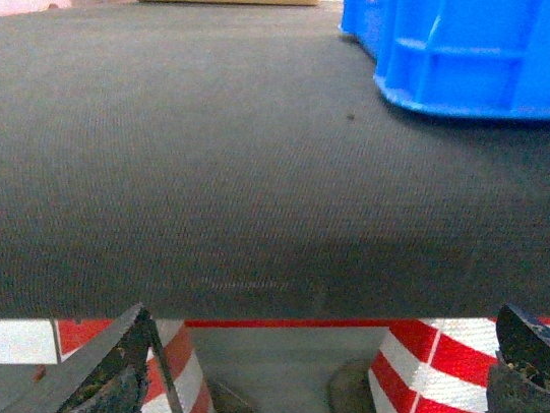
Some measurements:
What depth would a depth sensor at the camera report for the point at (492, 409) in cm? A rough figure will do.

about 9 cm

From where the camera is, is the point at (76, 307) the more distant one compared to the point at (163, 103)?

no

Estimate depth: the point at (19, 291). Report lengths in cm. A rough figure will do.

about 17 cm

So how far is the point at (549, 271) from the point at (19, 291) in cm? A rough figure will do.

about 21 cm

